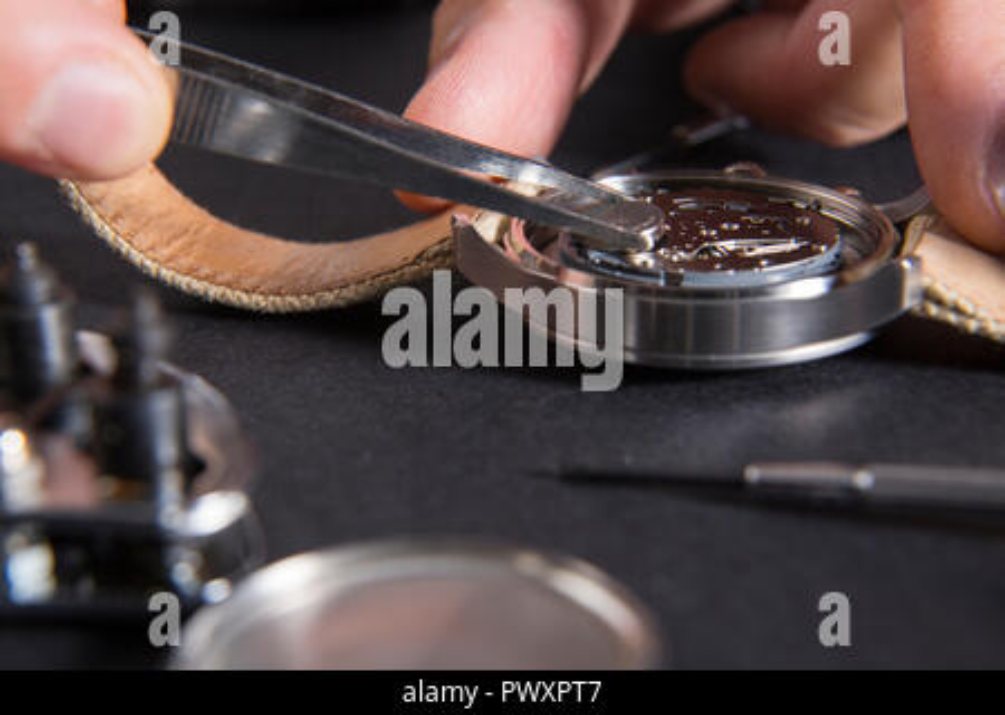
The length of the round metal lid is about 34 mm.
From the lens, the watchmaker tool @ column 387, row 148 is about 170 mm away.
